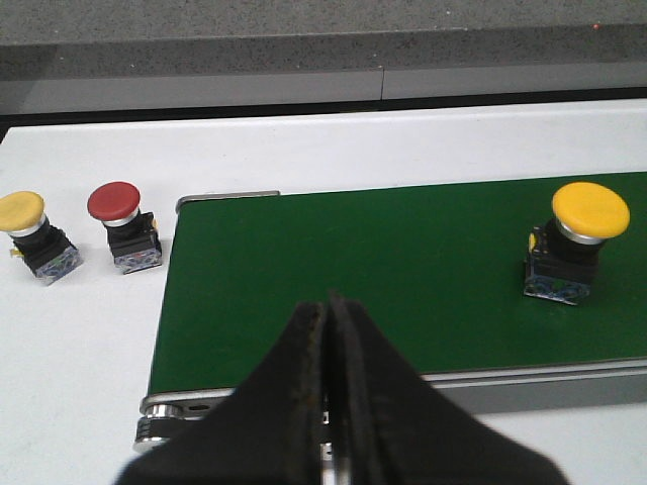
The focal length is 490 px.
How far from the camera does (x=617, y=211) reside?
28.4 centimetres

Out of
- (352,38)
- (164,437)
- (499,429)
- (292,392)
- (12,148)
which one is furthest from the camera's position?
(12,148)

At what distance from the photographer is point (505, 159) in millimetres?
499

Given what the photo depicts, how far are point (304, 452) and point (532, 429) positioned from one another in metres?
0.318

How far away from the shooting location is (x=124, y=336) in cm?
38.1

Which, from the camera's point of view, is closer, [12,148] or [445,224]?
[445,224]

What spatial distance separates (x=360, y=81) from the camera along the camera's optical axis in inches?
20.90

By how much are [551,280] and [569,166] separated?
0.755 ft

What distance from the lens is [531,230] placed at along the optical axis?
35.2 centimetres

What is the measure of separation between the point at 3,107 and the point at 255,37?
29.2 cm

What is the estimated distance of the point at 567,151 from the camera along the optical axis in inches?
19.86

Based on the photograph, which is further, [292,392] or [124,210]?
[124,210]

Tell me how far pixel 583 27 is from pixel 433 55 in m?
0.142

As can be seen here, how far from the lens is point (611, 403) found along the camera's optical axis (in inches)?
13.26

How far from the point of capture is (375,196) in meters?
0.378

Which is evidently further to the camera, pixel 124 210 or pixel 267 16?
pixel 267 16

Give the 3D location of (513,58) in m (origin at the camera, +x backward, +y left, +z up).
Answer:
(-0.506, -0.191, 0.164)

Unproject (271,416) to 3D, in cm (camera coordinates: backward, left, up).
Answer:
(-6.9, 0.7, -2.7)

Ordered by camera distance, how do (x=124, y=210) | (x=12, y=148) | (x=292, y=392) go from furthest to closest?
(x=12, y=148) > (x=124, y=210) > (x=292, y=392)

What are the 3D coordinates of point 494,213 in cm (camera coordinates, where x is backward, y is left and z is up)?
(-36.3, -12.5, 0.5)

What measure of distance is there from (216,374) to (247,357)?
0.020 m

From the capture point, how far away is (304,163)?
503 mm

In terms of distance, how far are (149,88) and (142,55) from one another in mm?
42
